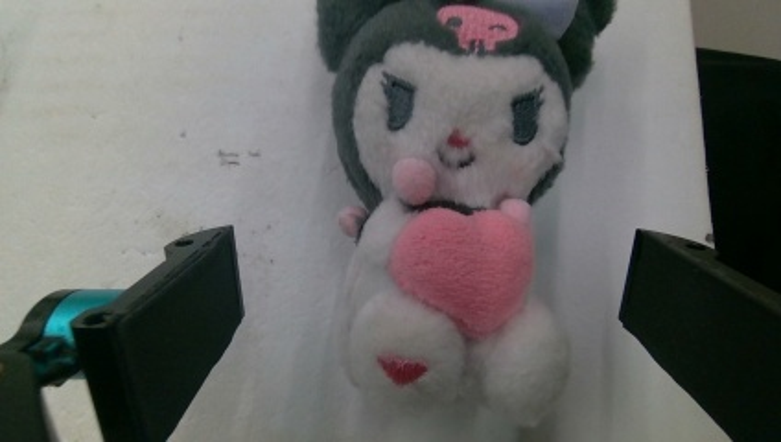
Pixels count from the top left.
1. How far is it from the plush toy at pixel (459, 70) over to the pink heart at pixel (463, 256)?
0.039 m
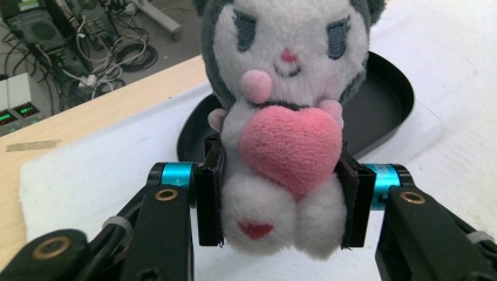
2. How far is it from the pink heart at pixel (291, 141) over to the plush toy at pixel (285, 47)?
0.024 m
